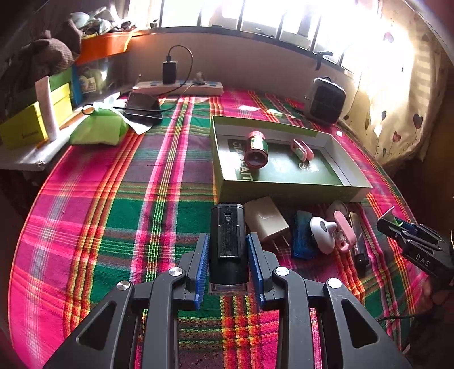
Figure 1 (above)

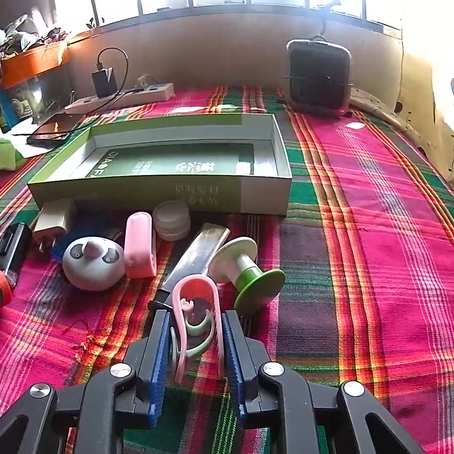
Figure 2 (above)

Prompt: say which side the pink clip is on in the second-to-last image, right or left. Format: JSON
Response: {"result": "right"}

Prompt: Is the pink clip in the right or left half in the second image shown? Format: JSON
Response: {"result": "left"}

